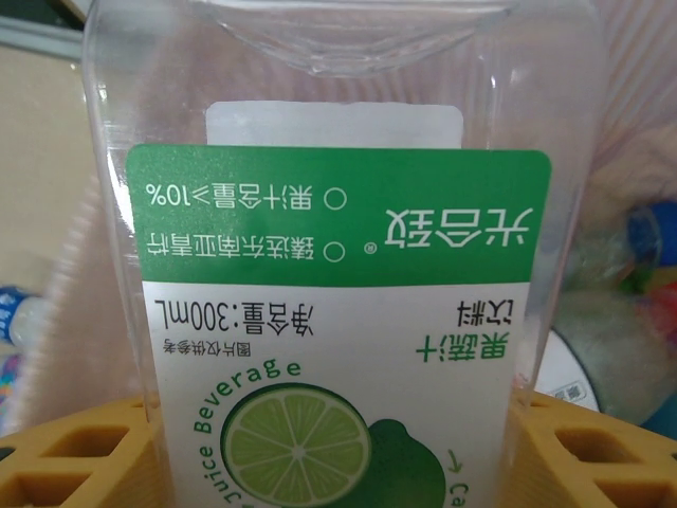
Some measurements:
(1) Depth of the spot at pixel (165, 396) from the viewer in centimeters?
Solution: Estimated at 6.1 centimeters.
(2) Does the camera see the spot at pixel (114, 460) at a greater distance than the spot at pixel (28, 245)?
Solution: No
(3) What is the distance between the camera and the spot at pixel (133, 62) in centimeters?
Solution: The camera is 6.3 centimeters from the spot at pixel (133, 62).
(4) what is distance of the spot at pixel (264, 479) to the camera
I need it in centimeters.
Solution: The depth is 6.3 centimeters.
